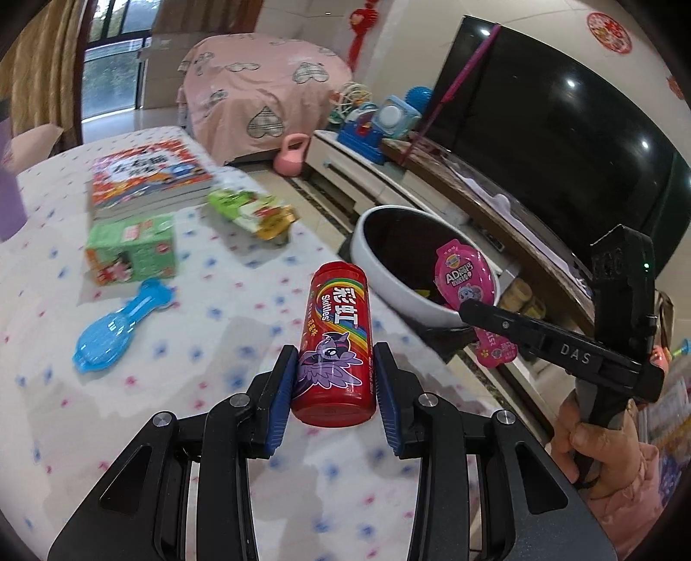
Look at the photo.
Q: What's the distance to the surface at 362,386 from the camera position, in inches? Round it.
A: around 4 inches
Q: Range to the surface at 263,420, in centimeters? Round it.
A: around 7 centimeters
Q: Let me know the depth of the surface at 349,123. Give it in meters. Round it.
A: around 1.17 meters
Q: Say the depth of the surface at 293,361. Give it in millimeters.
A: around 105 millimeters
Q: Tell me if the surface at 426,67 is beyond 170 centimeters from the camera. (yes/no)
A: no
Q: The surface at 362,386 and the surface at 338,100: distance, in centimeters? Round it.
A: around 150 centimeters
